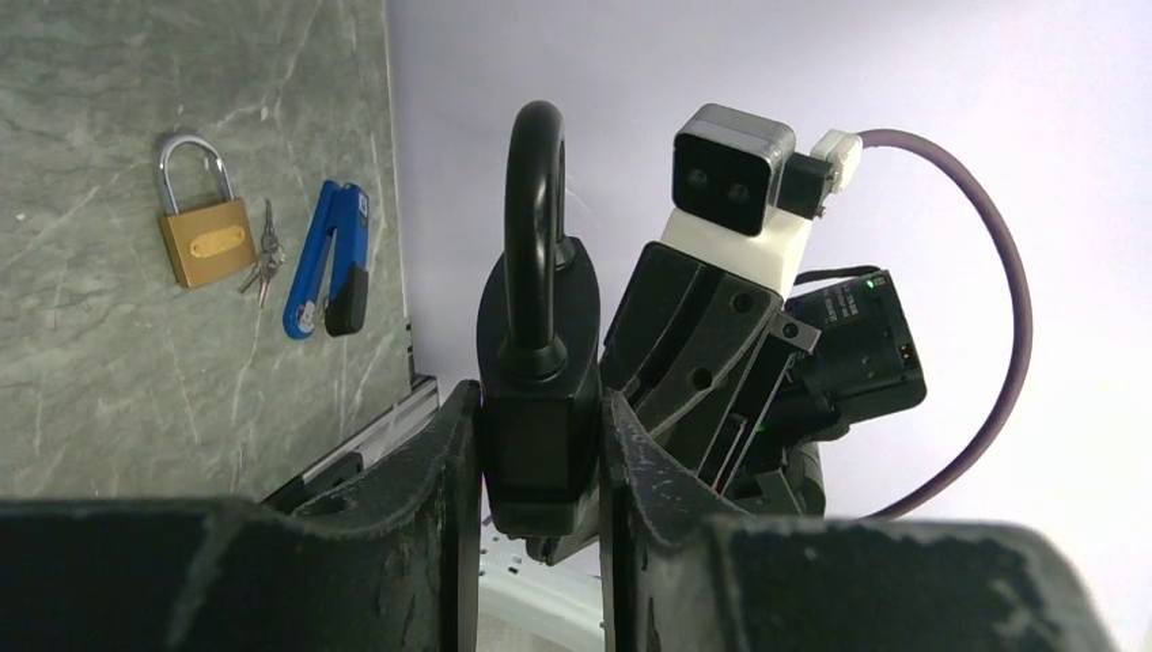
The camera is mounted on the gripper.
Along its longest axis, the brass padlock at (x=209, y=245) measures 0.099 meters.
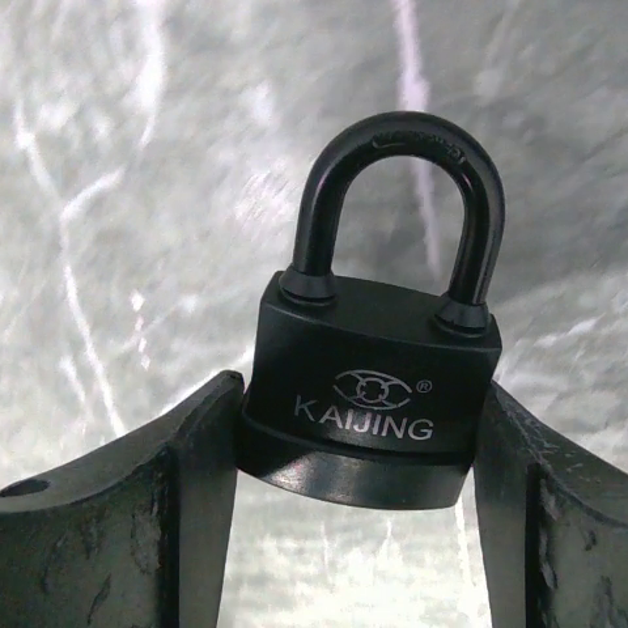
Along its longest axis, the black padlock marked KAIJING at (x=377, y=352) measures 0.080 meters.
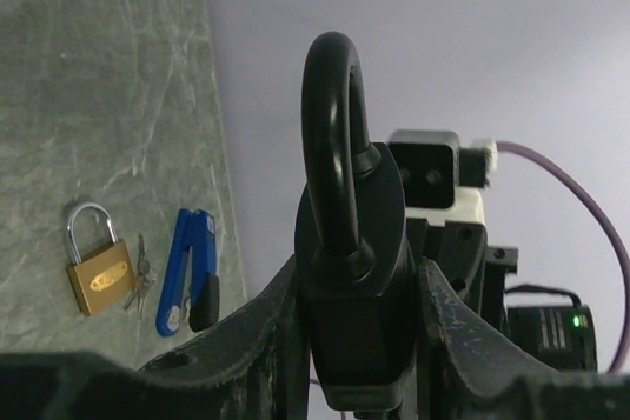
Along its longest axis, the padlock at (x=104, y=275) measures 0.101 meters.
